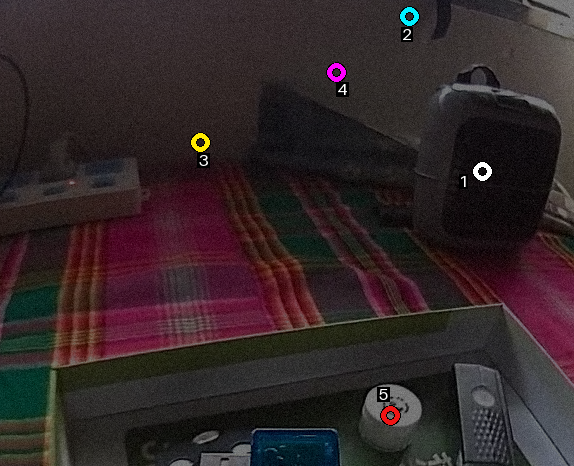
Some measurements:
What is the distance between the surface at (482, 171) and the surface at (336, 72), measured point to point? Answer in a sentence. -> As the crow flies, the surface at (482, 171) to the surface at (336, 72) is 8.1 in.
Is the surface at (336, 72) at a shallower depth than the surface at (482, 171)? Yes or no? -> no
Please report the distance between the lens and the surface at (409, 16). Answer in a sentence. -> Measured from the camera, the surface at (409, 16) is 20.1 in away.
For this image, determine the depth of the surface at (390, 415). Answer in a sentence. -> The surface at (390, 415) lies at roughly 8.7 in from the camera.
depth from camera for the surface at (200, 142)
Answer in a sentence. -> In this image, the depth of the surface at (200, 142) is roughly 20.6 in.
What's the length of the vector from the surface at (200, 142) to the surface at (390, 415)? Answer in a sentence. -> The surface at (200, 142) and the surface at (390, 415) are 14.7 in apart.
